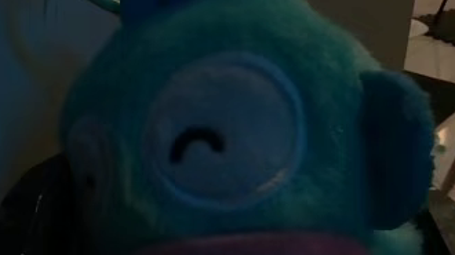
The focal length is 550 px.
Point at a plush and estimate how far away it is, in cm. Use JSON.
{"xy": [237, 228], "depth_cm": 7.2}
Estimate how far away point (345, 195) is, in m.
0.074
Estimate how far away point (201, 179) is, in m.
0.075
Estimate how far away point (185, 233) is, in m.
0.073
